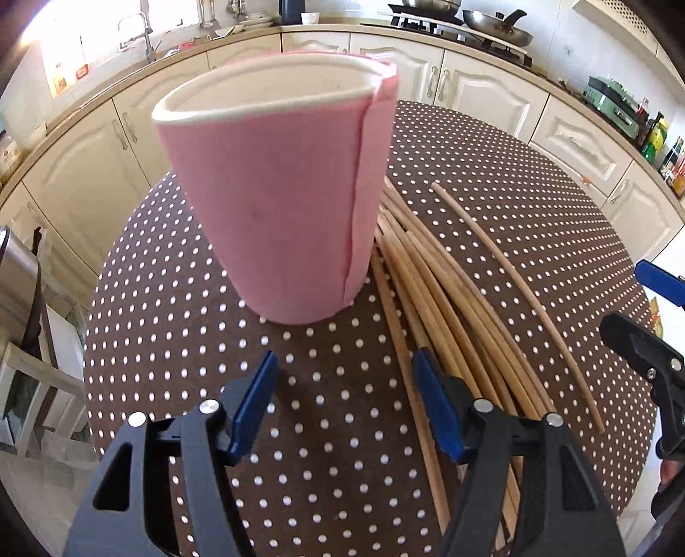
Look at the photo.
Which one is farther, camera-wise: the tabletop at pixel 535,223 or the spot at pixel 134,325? tabletop at pixel 535,223
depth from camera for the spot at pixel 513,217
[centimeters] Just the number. 20.2
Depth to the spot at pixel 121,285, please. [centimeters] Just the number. 14.3
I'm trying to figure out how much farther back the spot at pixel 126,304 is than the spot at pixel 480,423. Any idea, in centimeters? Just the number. 6.8
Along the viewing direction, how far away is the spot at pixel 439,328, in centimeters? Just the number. 13.8
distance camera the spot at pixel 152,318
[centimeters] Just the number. 13.3
